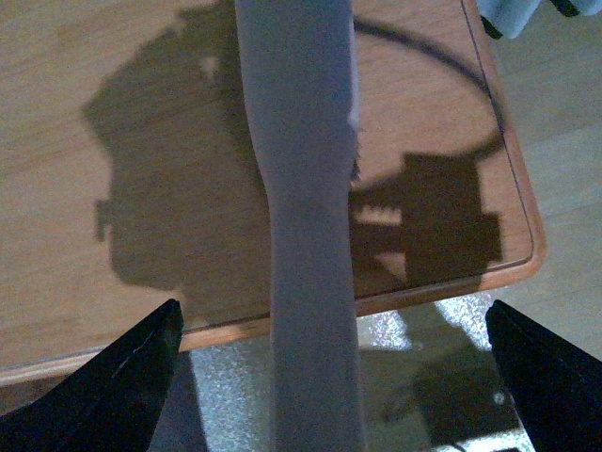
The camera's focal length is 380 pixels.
### What's the distance from my viewpoint to the spot at pixel x=573, y=432 (cm)? Just the number.
7.3

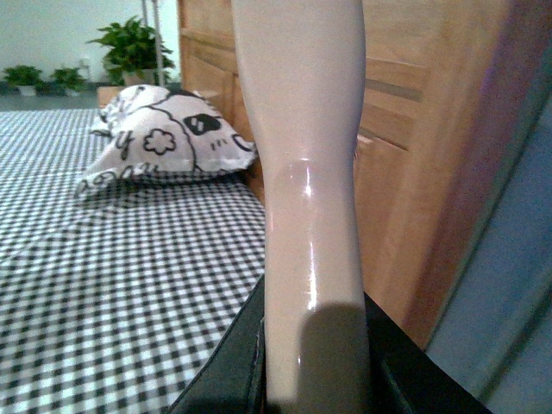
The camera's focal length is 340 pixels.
### What's the distance from my viewpoint to the spot at pixel x=353, y=212 (cm)? Just the number.
8.4

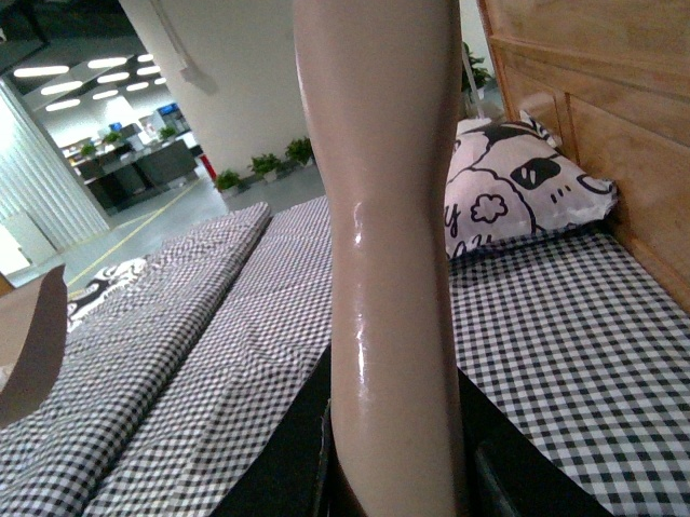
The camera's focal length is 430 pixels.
### What's the distance from my viewpoint to the spot at pixel x=675, y=299 (cm)? Just the number.
63.2

